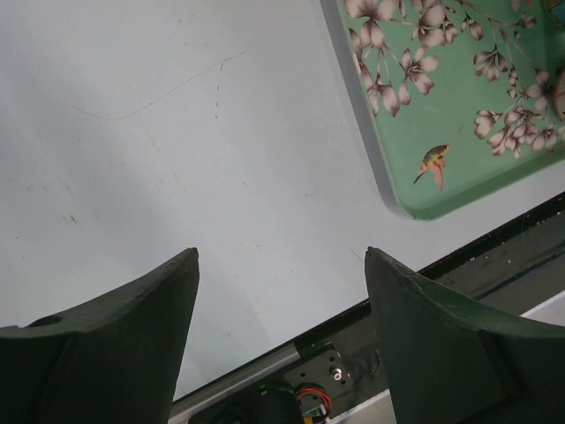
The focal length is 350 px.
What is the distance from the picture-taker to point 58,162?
32.0 cm

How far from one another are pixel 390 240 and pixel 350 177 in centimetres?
9.5

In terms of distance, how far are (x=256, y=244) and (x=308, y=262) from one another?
0.065 meters

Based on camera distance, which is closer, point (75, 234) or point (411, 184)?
point (75, 234)

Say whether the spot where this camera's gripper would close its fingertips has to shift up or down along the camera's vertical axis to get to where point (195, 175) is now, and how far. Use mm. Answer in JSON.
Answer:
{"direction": "up", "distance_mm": 57}

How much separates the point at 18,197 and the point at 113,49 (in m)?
0.163

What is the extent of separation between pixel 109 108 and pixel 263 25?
0.165 m

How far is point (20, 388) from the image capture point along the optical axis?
5.4cm

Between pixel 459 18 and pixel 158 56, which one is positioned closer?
pixel 158 56

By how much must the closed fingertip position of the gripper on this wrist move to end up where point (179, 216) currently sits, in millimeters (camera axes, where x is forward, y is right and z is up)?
(206, -107, 15)

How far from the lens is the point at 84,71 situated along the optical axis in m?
0.307

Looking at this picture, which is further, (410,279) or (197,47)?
(197,47)

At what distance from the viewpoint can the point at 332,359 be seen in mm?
429

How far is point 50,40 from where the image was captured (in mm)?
296

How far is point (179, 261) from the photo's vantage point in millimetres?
125

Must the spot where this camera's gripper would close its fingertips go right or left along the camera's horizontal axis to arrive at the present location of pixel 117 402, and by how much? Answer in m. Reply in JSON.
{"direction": "left", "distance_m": 0.037}

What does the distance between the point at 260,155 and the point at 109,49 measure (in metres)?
0.166

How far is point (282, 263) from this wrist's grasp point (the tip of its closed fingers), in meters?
0.245

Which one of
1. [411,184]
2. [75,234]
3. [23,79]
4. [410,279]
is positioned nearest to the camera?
[410,279]

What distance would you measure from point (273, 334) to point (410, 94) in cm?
31.3

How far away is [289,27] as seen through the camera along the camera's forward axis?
333 millimetres

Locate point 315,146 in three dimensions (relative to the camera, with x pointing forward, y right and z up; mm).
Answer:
(366, 32, 73)

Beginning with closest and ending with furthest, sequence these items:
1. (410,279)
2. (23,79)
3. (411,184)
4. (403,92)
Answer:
(410,279)
(23,79)
(403,92)
(411,184)

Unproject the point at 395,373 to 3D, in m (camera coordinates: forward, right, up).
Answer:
(0.109, 0.035, -0.050)

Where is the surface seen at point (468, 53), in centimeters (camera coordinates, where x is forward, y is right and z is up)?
(37.2, 19.9, 17.5)

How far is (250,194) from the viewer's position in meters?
0.364

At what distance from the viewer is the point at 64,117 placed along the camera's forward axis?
0.312m
